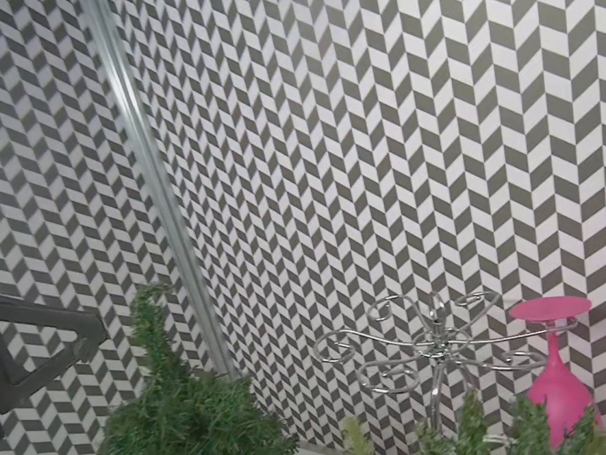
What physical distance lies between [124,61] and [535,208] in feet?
2.30

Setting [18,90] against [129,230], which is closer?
[18,90]

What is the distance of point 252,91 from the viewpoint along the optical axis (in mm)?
677

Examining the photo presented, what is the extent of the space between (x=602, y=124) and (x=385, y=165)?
0.23 meters

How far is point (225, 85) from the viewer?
27.86 inches

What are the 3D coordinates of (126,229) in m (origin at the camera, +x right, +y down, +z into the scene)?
(-0.322, 0.007, 0.851)

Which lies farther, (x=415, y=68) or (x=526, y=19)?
(x=415, y=68)

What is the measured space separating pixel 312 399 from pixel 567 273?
0.47 meters

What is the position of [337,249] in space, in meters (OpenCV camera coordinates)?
(0.052, 0.032, 0.666)

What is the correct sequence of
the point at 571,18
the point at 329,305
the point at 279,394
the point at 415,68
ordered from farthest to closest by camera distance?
the point at 279,394 → the point at 329,305 → the point at 415,68 → the point at 571,18

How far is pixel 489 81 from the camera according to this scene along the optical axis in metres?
0.48

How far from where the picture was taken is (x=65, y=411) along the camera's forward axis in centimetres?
76.0

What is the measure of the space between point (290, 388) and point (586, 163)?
0.58m

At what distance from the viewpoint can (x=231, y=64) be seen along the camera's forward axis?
68.8 centimetres

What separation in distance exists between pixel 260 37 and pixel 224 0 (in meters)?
0.08

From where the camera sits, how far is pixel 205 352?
0.92 m

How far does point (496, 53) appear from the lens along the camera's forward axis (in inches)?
18.57

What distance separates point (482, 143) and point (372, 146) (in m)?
0.13

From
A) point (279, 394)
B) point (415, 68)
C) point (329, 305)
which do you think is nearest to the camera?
point (415, 68)

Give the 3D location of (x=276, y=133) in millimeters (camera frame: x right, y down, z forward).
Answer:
(-36, -120, 671)

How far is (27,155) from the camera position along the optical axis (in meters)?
0.74

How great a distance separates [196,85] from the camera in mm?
745
